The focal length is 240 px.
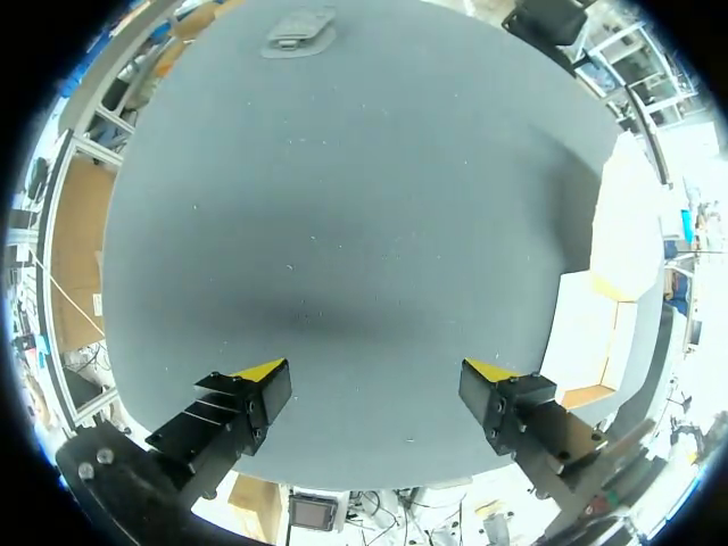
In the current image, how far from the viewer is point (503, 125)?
0.192 meters

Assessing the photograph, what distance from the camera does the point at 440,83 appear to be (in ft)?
0.594

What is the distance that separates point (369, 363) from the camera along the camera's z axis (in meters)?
0.182

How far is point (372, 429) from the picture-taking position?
0.185 meters

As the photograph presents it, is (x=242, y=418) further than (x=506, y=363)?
No

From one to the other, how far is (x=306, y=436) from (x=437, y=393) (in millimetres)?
124

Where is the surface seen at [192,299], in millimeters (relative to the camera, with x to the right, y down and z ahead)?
(-154, 15, 159)

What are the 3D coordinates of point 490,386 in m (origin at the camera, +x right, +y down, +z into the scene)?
(0.042, 0.038, 0.075)

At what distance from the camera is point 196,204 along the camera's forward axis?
15.6cm

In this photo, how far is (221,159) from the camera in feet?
0.514

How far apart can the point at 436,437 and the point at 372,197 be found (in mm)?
228

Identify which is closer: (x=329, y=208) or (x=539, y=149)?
(x=329, y=208)

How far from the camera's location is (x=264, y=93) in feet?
0.518

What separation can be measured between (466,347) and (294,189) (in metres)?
0.194

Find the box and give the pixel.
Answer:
(592,330)

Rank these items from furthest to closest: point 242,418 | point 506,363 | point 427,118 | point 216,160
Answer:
point 506,363 → point 427,118 → point 216,160 → point 242,418

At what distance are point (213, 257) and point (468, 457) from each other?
32.5 cm

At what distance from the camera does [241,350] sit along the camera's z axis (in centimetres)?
16.7
